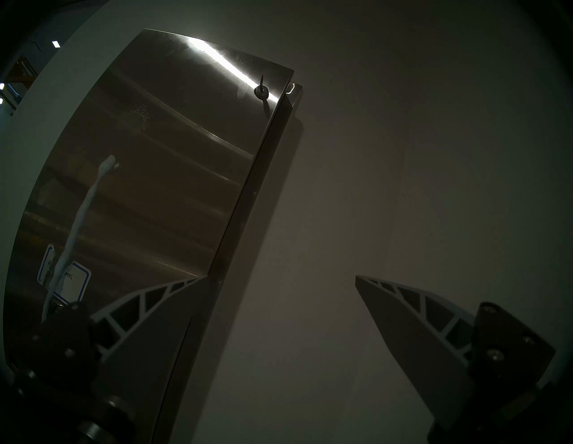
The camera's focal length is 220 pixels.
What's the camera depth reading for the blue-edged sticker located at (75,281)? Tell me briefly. 233 mm, roughly.
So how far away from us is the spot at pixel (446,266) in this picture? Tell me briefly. Estimated at 316 mm.
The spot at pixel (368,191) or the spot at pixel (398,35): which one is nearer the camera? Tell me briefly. The spot at pixel (368,191) is closest.
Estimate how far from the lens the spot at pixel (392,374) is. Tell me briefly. Roughly 325 mm from the viewpoint.
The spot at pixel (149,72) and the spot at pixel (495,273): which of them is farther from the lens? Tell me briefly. The spot at pixel (149,72), it's more distant.
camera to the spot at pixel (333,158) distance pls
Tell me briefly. Approximately 391 mm.
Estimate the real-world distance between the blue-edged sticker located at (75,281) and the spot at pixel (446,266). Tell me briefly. Around 533 mm.
